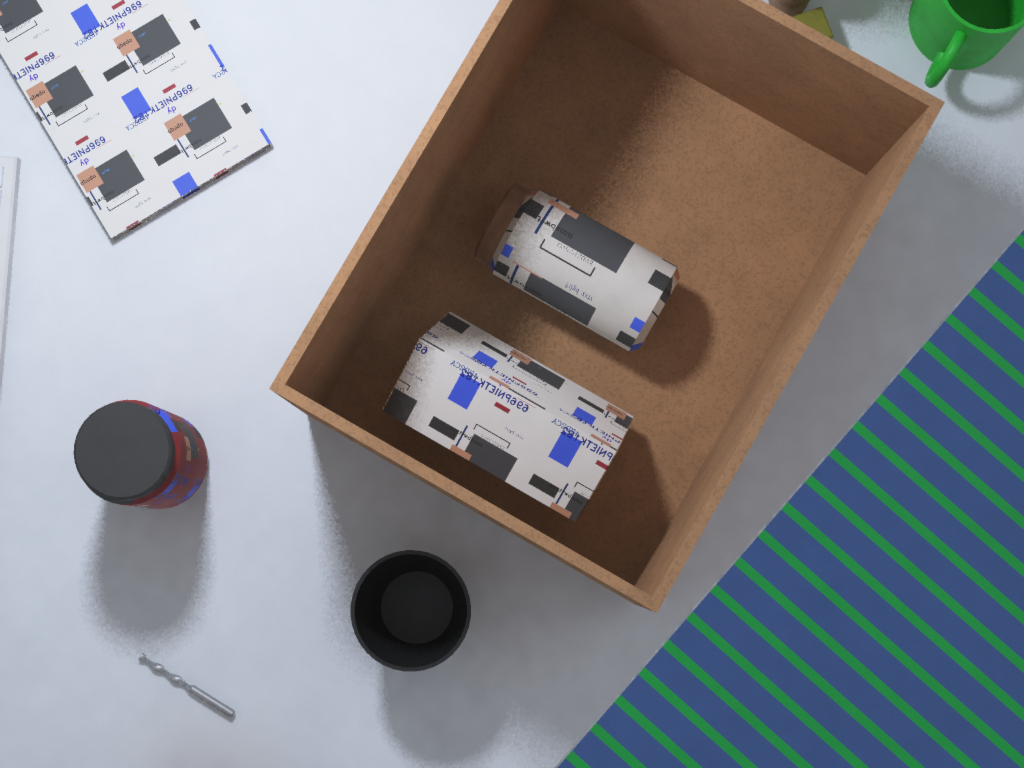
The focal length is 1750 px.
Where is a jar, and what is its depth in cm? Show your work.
Position in the image: (576, 265)
Endpoints: (492, 217), (659, 312)
Size in pixels = √((659 - 492)² + (312 - 217)²) = 192 px
Physical size ≈ 14.7 cm
Depth = focal length · physical size / size in pixels = 1750 · 14.7 / 192 = 134.0 cm
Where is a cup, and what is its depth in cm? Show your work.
Position in the image: (410, 610)
Endpoints: (410, 550), (410, 671)
Size in pixels = 671 - 550 = 121 px
Physical size ≈ 8.9 cm
Depth = focal length · physical size / size in pixels = 1750 · 8.9 / 121 = 128.7 cm
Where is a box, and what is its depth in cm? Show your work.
Position in the image: (508, 414)
Endpoints: (410, 358), (605, 470)
Size in pixels = √((605 - 410)² + (470 - 358)²) = 225 px
Physical size ≈ 16.6 cm
Depth = focal length · physical size / size in pixels = 1750 · 16.6 / 225 = 129.1 cm
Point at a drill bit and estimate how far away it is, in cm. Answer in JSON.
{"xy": [190, 687], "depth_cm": 137.0}
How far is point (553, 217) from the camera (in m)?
1.337
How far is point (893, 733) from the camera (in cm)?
209.9
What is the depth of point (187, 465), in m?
1.305
